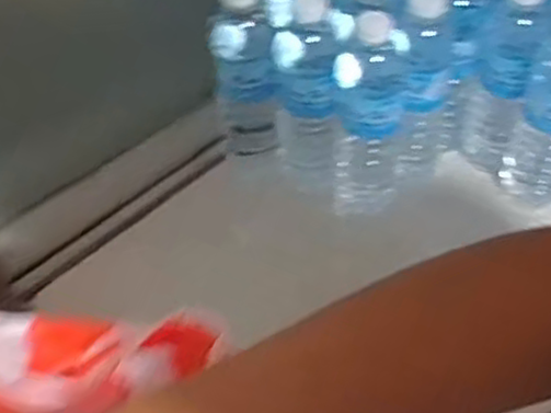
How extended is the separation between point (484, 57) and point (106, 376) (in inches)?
21.50

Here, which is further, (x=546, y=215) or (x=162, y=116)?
(x=162, y=116)

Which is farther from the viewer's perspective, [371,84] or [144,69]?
[144,69]

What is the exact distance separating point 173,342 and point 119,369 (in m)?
0.03

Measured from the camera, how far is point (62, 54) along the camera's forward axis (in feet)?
2.88

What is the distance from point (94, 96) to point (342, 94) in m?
0.30

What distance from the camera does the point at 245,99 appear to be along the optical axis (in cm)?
79.2

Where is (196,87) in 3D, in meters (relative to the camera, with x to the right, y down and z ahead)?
(-0.083, -0.127, 0.880)

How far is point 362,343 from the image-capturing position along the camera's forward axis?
318 millimetres

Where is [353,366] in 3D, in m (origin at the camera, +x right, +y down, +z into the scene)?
(0.031, 0.063, 0.316)

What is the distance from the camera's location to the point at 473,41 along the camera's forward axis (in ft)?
2.52

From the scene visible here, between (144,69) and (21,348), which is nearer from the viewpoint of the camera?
(21,348)

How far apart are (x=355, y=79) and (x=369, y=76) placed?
0.045 feet

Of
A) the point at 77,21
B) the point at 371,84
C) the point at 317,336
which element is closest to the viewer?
the point at 317,336

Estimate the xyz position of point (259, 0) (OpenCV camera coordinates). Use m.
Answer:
(-0.013, -0.179, 0.713)

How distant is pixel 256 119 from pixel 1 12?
285 mm

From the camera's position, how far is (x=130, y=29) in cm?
85.7

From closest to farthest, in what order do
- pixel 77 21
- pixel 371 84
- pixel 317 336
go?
1. pixel 317 336
2. pixel 371 84
3. pixel 77 21

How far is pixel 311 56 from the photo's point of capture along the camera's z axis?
78.5 centimetres

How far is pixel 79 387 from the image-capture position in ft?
1.10

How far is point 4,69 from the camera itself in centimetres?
87.0

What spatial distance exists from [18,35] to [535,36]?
524 millimetres

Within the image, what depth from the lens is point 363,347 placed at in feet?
1.04
